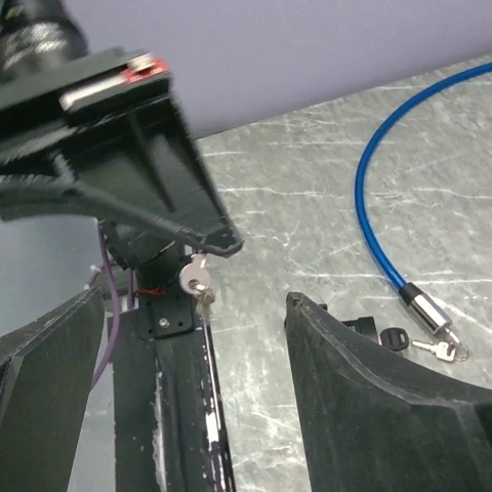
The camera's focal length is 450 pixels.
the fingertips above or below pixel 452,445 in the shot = Above
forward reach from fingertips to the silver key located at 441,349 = 13.7 centimeters
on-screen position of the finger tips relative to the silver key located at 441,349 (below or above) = Above
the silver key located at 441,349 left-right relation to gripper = Right
